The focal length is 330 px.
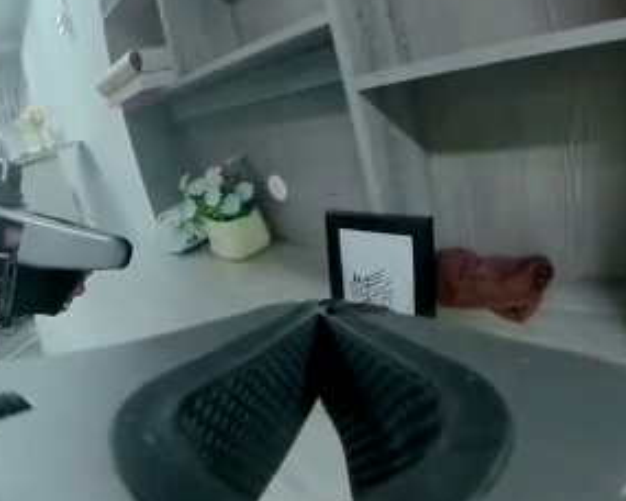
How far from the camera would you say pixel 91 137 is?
58.28 inches

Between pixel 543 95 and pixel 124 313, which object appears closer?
pixel 543 95

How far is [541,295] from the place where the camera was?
33.2 centimetres

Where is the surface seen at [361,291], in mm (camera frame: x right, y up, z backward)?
(48, -42, -347)

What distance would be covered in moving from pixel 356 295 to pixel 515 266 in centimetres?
19.1

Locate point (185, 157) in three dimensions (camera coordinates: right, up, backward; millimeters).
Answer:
(-324, 220, -780)

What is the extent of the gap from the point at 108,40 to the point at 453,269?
0.807 metres

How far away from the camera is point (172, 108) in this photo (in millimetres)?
714

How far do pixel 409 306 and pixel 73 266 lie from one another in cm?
27.3

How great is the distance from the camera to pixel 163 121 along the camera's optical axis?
2.362 feet

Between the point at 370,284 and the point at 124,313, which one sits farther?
the point at 124,313

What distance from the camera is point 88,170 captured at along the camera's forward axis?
1.771m

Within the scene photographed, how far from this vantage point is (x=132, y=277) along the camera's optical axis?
26.20 inches

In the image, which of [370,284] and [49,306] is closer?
[49,306]

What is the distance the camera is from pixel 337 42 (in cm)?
24.4

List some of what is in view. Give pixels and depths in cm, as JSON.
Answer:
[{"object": "reddish cloth", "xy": [495, 282], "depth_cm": 36.2}]

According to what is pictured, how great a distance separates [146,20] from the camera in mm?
585

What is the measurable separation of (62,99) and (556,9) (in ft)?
8.251
